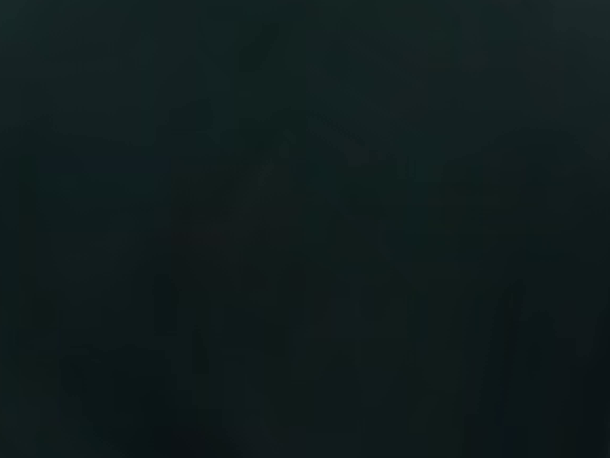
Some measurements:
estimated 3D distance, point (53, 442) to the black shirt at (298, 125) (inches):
4.1
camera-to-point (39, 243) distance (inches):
14.9
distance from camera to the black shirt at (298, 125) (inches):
13.3
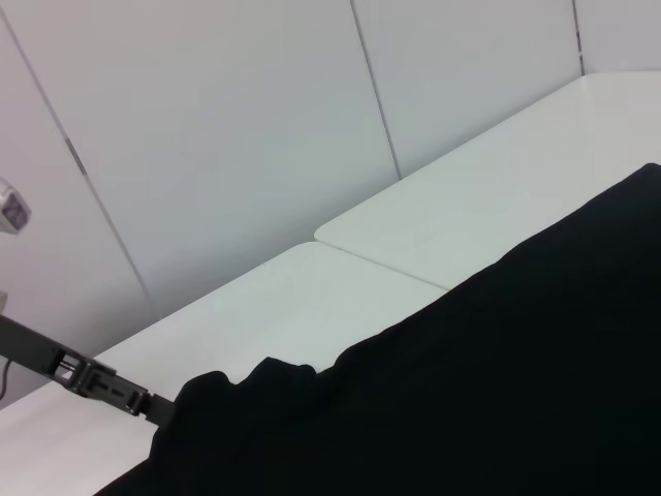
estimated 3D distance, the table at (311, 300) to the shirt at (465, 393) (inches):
9.6
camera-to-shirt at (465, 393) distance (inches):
18.1
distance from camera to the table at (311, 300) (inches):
26.2
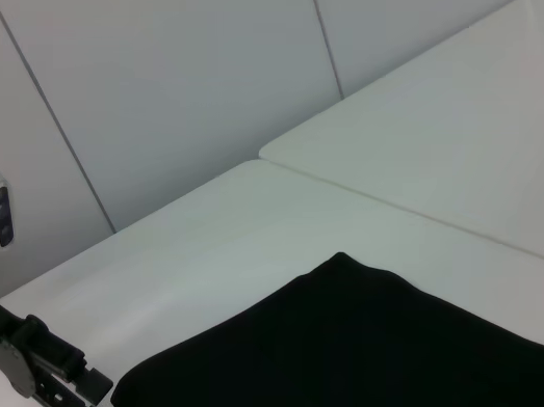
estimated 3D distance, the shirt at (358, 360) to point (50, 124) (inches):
20.2
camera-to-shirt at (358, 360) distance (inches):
17.7
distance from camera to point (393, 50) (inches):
37.9
